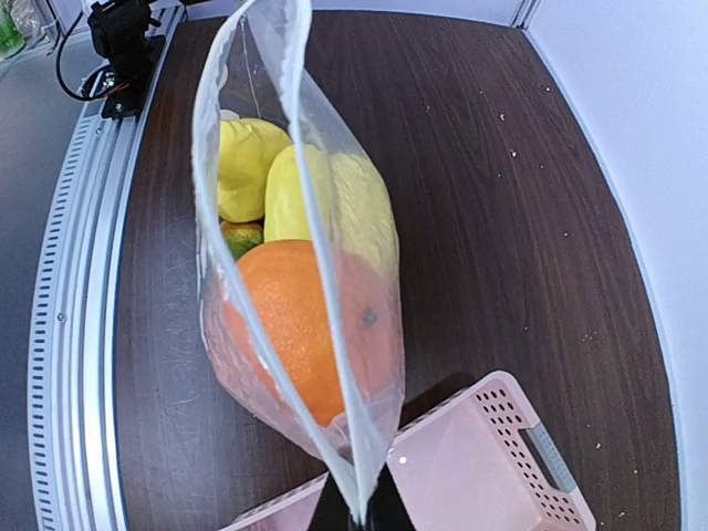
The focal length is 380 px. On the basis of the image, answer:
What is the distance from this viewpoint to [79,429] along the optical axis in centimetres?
29.9

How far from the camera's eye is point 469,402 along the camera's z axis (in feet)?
1.182

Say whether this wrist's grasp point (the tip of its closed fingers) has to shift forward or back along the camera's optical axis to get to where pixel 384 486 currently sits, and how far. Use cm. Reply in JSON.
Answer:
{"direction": "back", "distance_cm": 2.1}

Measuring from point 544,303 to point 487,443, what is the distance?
0.593 ft

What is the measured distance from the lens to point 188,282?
37.8cm

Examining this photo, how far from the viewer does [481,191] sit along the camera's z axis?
1.527 feet

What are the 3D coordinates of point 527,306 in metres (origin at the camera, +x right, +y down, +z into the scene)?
(0.198, 0.052, 0.413)

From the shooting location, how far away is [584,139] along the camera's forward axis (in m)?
0.541

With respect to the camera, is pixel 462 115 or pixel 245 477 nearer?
pixel 245 477

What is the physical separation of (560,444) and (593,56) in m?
0.628

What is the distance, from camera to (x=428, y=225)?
17.22 inches

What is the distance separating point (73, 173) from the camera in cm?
40.8

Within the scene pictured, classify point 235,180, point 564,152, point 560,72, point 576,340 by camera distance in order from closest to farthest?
point 235,180 → point 576,340 → point 564,152 → point 560,72

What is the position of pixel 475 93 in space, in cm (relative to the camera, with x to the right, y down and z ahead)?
(18.5, -27.2, 54.1)

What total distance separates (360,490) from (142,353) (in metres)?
0.361

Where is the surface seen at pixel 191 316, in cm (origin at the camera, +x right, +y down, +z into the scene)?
(-17.6, 5.6, 36.5)

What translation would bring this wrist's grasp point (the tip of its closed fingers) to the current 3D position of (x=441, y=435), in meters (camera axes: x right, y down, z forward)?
(0.082, 0.120, 0.255)

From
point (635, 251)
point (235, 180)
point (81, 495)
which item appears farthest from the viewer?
point (635, 251)

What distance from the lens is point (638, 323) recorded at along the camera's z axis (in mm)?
423

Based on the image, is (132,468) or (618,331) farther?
(618,331)

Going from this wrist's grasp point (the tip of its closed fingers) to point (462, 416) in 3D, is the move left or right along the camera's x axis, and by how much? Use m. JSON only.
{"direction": "right", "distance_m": 0.105}

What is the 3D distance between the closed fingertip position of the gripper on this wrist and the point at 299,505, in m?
0.286

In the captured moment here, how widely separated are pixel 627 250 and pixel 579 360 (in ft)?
0.677

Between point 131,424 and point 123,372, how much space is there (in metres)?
0.056

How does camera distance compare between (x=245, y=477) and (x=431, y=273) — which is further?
(x=431, y=273)

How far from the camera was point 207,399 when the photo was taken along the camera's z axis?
336 mm

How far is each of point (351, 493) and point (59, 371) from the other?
42.6cm
